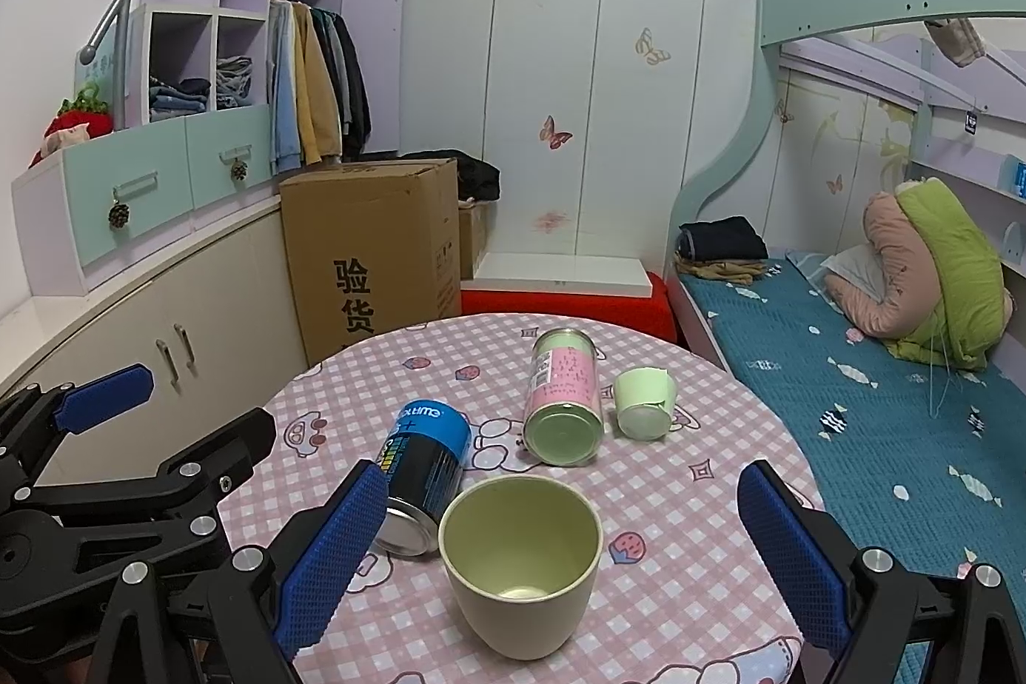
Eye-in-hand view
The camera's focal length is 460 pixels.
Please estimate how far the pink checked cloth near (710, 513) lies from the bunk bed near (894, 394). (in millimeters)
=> Somewhere around 1004 mm.
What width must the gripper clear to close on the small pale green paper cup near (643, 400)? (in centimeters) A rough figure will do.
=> That'd be about 5 cm.
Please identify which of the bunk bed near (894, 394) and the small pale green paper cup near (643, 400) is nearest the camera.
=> The small pale green paper cup is closest.
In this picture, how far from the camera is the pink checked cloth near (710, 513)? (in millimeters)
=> 339 mm.
